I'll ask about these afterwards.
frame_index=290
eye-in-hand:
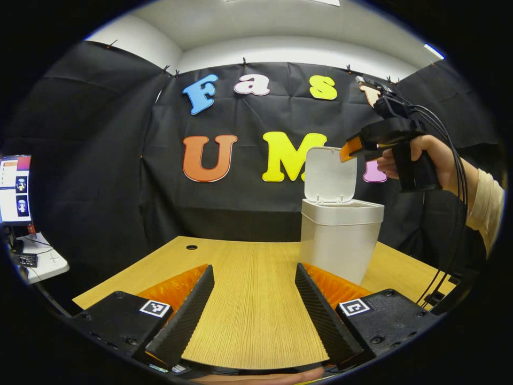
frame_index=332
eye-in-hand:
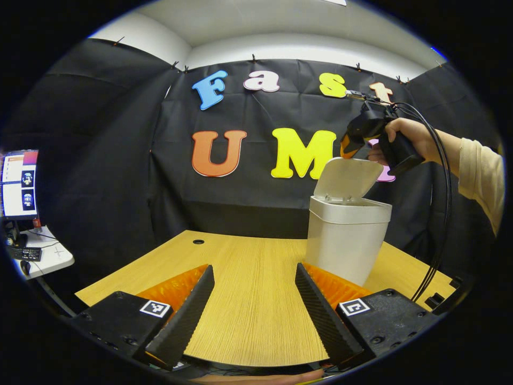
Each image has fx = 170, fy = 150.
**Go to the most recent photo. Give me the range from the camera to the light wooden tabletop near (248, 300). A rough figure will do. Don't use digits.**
three hundred thirty-three millimetres

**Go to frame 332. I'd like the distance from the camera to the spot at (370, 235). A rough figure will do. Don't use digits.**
three hundred five millimetres

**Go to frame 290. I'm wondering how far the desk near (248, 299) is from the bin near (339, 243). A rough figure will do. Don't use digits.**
two hundred sixty-eight millimetres

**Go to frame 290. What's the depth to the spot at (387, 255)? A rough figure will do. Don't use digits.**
five hundred thirty-seven millimetres

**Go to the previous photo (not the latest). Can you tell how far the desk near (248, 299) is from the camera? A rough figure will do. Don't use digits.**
three hundred forty-seven millimetres

